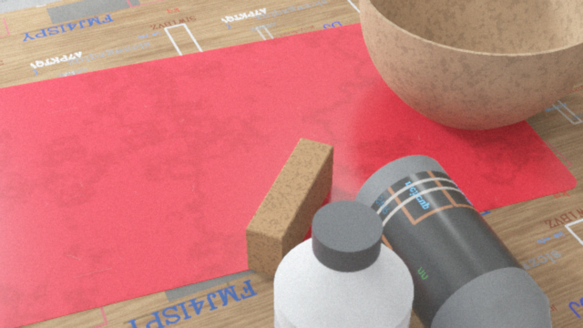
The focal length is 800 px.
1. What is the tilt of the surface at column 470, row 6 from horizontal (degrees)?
62
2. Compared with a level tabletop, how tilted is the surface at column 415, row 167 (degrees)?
5
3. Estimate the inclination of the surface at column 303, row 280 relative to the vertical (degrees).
36
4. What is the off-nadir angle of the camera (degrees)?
48
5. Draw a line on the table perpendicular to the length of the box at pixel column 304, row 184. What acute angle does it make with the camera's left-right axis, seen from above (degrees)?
22
